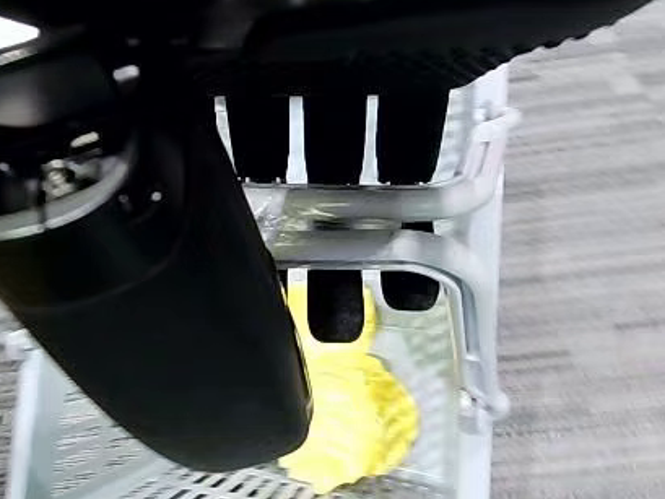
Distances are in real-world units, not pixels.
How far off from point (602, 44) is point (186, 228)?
3.064 feet

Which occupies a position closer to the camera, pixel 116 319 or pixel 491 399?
pixel 116 319

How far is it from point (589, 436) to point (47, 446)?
21.24 inches

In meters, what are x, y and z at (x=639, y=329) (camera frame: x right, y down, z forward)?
(0.363, 0.094, 0.616)

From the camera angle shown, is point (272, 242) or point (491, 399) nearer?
point (272, 242)

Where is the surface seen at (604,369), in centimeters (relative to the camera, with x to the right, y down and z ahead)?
(31.2, 13.9, 59.6)

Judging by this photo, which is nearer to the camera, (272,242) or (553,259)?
(272,242)

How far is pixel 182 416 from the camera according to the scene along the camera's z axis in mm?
79

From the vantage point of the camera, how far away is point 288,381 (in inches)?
3.38

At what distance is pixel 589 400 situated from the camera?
1.912 ft

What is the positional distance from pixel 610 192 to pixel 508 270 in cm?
18.8

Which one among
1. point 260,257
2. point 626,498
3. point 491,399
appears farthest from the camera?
point 626,498

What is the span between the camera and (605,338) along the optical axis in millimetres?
611

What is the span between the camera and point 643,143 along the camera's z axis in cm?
73.1

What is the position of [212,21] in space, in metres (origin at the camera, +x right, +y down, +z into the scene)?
(-0.012, -0.024, 0.050)

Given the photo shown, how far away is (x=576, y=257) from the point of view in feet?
2.16

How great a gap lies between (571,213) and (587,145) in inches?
4.73

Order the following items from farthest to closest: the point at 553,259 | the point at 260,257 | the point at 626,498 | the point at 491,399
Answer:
1. the point at 553,259
2. the point at 626,498
3. the point at 491,399
4. the point at 260,257

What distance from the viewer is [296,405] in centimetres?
9.2

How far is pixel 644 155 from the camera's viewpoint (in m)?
0.72

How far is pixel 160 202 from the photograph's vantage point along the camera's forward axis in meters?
0.06

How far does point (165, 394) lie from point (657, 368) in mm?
664
